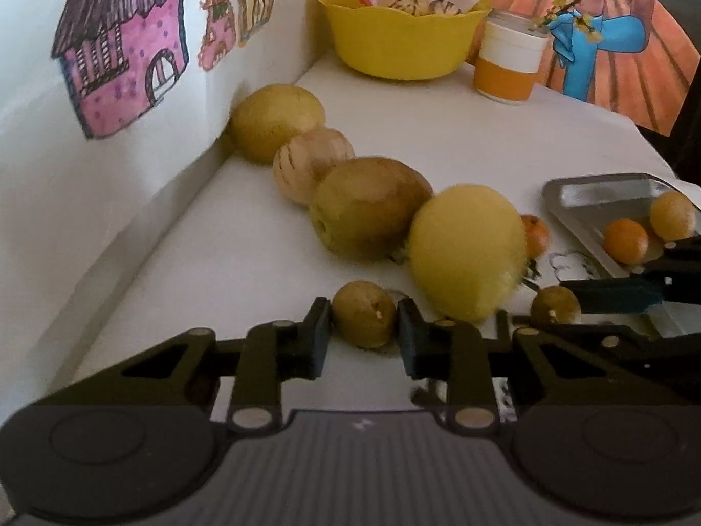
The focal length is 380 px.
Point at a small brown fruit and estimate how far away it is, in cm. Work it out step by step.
Location: (364, 313)
Edge pixels: (354, 346), (374, 283)
Size in pixels = √((374 - 354)² + (346 - 283)²) = 66 px
Real size ≈ 2.7 cm
Depth = focal length × real size / size in pixels = 380 × 2.7 / 66 = 15.5 cm
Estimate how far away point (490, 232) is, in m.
0.154
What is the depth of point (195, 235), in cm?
20.1
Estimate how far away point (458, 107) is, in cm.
39.1
